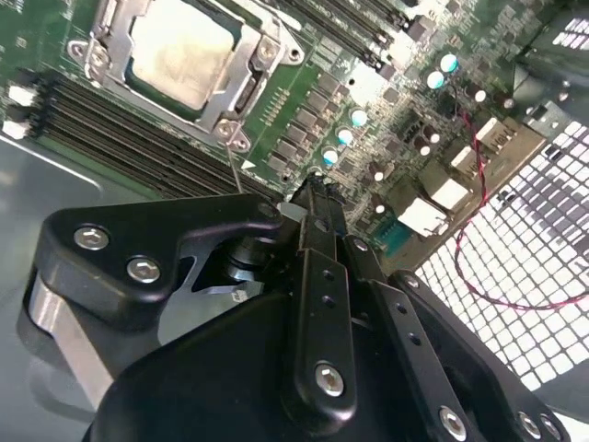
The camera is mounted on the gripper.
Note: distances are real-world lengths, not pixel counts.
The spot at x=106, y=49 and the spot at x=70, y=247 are 15.0 centimeters apart.
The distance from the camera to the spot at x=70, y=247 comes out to 6.6 centimeters.
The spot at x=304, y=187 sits 15.3 centimeters from the camera.
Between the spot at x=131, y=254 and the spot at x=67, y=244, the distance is 1.1 centimeters.
